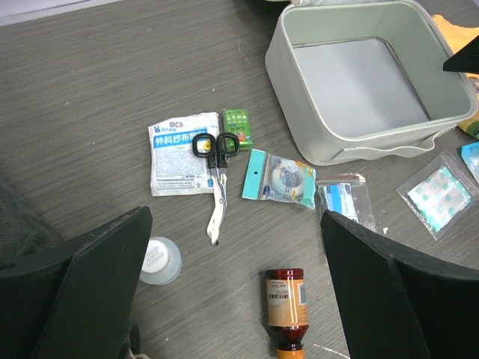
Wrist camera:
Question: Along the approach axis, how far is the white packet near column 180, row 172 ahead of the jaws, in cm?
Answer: 16.3 centimeters

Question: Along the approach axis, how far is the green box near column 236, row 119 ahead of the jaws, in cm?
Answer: 24.4 centimeters

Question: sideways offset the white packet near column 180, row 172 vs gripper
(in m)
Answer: 0.073 meters to the left

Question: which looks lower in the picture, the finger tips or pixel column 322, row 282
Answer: pixel column 322, row 282

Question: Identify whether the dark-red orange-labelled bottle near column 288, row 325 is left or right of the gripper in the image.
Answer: right

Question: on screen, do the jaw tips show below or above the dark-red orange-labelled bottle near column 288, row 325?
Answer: above

